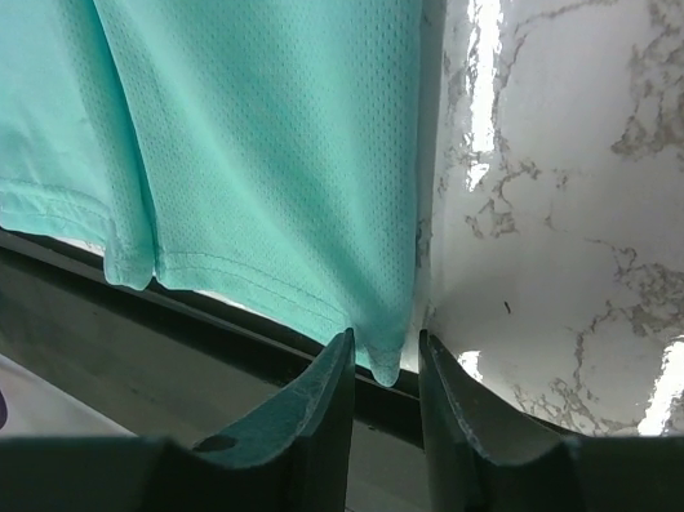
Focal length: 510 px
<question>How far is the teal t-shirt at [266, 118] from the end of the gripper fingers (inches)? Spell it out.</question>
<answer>three inches</answer>
